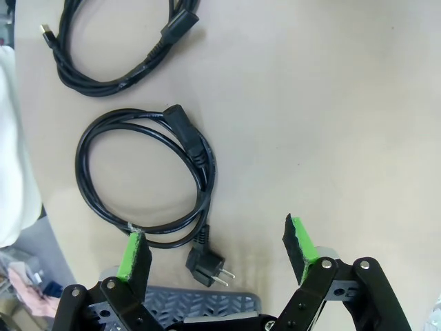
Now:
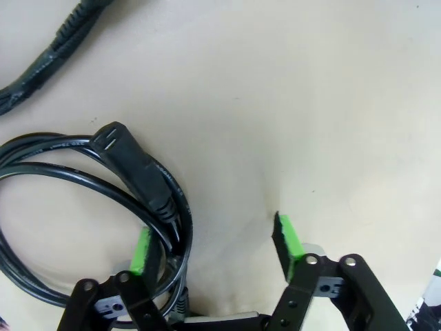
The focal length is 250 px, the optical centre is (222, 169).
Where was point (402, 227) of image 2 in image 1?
[394, 217]
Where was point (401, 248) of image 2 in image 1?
[396, 240]
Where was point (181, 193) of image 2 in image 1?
[210, 151]
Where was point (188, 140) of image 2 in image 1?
[217, 120]
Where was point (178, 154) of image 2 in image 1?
[211, 128]
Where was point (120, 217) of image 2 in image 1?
[173, 165]
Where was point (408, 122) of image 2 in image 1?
[385, 120]
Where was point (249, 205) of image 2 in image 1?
[254, 167]
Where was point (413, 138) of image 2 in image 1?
[393, 135]
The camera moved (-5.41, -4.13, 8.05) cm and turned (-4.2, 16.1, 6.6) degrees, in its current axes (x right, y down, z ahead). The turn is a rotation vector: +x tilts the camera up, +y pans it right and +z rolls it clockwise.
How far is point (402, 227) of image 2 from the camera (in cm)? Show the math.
Same point in image 1: (394, 217)
Lens distortion: too large to triangulate
Depth ≈ 19.7 cm
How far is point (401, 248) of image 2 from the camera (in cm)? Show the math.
Same point in image 1: (396, 240)
Lens distortion: too large to triangulate
Depth ≈ 21.1 cm
